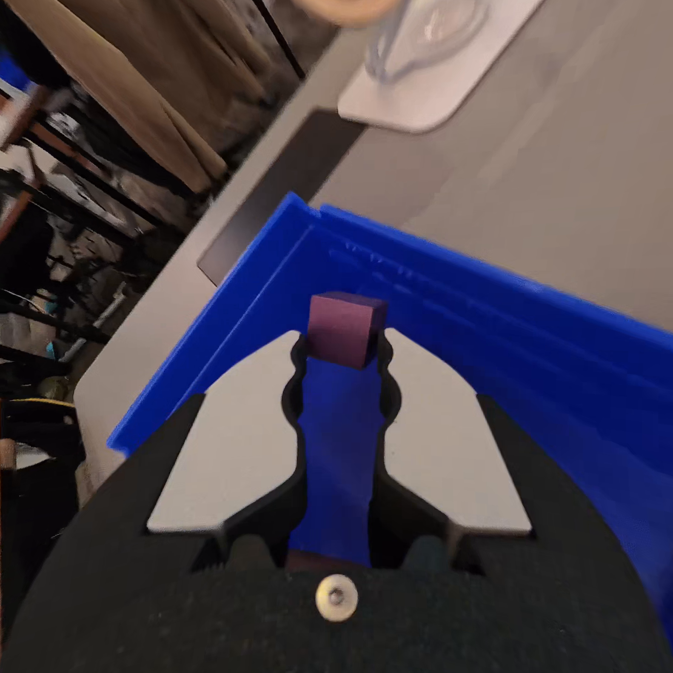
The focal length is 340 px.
point (480, 108) further than 78cm from cam
Answer: no
Distance to point (72, 256) exceeds distance to point (264, 505) by how much?
Answer: 260.6cm
Is the separation between point (204, 255) and the camera under 100cm?
Answer: yes
What's the camera's distance to point (206, 84)?
Answer: 144.7cm
Which object lies further away from the lens, point (383, 271) or point (557, 37)?
Answer: point (557, 37)
